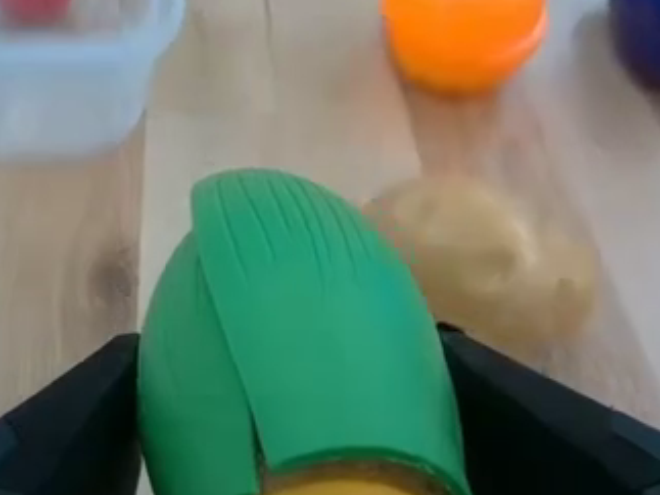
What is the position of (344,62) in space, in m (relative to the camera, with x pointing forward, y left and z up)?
(0.242, -0.004, 0.066)

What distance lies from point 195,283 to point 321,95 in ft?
0.50

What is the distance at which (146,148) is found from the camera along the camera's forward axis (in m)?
0.20

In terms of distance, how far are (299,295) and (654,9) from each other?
21.9 cm

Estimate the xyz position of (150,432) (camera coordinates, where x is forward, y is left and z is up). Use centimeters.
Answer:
(8.3, 2.3, -2.4)

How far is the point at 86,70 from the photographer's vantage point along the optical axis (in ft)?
0.48

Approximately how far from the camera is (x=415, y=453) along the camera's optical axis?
75 mm

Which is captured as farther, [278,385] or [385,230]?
[385,230]

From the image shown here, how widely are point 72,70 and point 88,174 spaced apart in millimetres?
51

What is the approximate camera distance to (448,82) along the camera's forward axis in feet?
0.75

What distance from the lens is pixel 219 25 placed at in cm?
24.3

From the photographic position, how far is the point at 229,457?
0.07m

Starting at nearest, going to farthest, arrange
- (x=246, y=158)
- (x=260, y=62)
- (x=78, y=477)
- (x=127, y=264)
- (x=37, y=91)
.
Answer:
(x=78, y=477) < (x=37, y=91) < (x=127, y=264) < (x=246, y=158) < (x=260, y=62)

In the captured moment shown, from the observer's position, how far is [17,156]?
0.612 ft

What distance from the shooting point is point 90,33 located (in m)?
0.23

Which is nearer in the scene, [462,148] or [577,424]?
[577,424]

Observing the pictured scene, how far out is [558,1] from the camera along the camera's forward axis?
0.29 meters

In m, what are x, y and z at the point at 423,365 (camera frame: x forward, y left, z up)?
(0.086, -0.011, -0.015)

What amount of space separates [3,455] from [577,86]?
0.790 feet

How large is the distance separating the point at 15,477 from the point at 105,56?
0.374 ft

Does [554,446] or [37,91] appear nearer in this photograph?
[554,446]

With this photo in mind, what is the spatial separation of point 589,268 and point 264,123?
10.6 cm

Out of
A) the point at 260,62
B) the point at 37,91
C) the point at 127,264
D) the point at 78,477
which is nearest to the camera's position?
the point at 78,477
